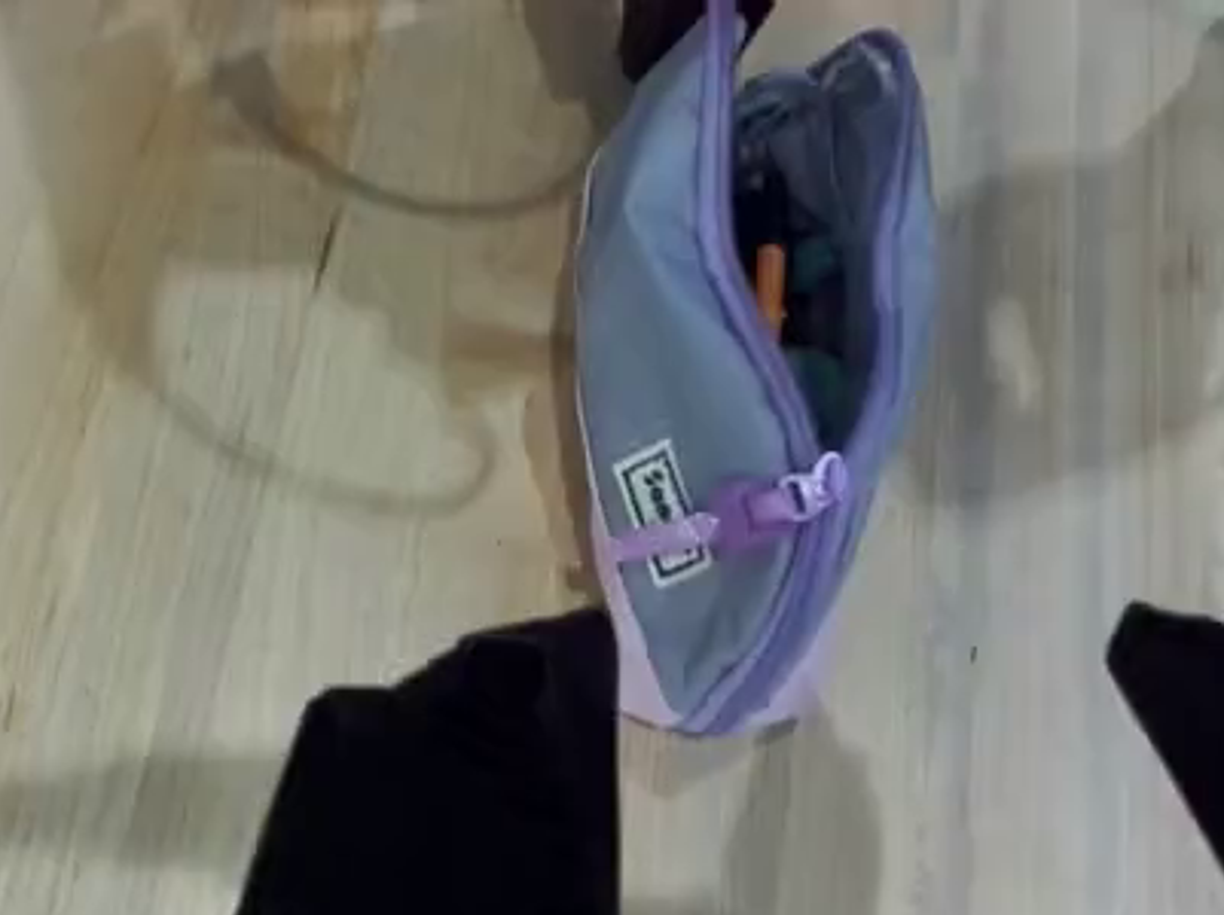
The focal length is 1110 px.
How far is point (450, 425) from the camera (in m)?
0.371
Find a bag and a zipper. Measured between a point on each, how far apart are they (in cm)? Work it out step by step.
Bag: at (734, 437), depth ~ 30.1 cm
Zipper: at (734, 696), depth ~ 31.7 cm
Difference in the image plane ~ 7.2 cm
Depth difference = 31.7 - 30.1 = 1.6 cm
Total distance = sqrt(difference in the image plane**2 + depth difference**2) = sqrt(7.2**2 + 1.6**2) = 7.4 cm
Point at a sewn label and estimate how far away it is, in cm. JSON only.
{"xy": [645, 471], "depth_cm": 32.7}
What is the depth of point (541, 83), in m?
0.413
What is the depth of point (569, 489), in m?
0.375
